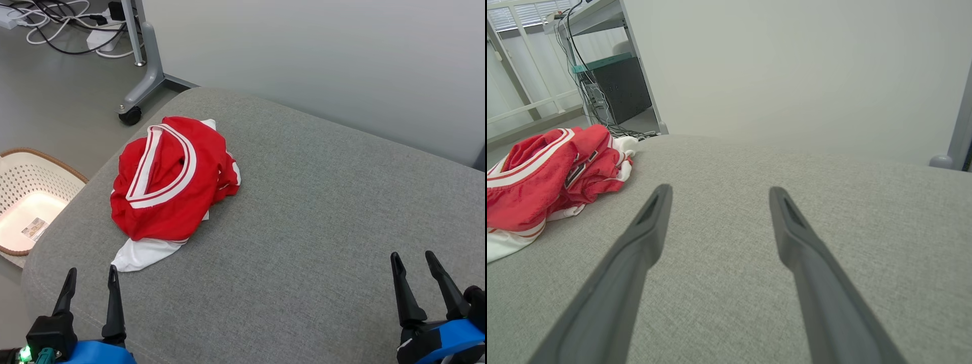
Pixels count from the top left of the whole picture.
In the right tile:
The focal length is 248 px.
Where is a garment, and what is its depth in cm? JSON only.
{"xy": [543, 182], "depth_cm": 30.3}
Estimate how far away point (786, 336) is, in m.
0.156
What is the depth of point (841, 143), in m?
0.628
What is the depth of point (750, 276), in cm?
19.9
